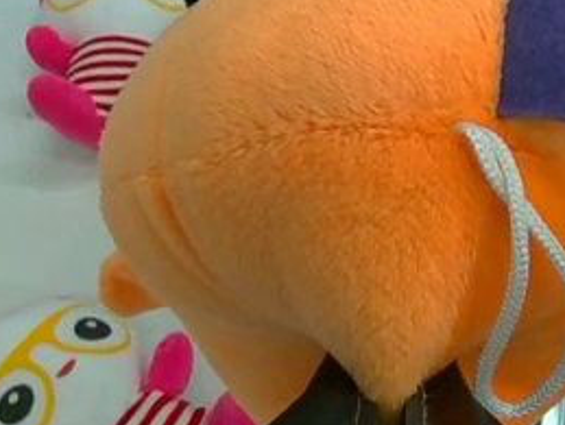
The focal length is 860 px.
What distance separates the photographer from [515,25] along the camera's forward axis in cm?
9.9

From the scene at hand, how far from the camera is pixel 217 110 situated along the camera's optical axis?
11.3 centimetres

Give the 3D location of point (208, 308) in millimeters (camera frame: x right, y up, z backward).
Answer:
(-11, -14, -129)

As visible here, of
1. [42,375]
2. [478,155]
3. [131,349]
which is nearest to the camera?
[478,155]

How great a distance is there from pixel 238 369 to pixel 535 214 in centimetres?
5.5

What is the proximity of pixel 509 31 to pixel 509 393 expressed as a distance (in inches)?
2.08

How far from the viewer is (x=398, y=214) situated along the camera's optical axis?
10.4 cm

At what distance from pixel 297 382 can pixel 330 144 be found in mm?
40

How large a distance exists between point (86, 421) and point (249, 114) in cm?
41.5

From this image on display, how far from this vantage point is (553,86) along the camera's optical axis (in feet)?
0.317

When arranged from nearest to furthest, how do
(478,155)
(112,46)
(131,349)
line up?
(478,155)
(131,349)
(112,46)

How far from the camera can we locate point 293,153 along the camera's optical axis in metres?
0.107

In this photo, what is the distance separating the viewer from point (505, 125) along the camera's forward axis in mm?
101

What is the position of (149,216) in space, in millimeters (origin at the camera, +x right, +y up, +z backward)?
(-19, -1, -125)

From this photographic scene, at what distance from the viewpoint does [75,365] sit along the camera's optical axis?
50.3 cm

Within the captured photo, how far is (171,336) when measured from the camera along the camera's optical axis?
529 mm

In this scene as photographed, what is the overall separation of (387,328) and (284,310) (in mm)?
16

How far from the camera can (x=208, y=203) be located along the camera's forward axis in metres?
0.116

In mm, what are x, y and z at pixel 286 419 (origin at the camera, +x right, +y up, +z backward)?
(1, -24, -99)

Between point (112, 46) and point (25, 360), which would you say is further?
point (112, 46)

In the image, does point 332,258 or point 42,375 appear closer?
point 332,258

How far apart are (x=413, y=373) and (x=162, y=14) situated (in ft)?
2.010

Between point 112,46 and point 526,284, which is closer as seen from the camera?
point 526,284
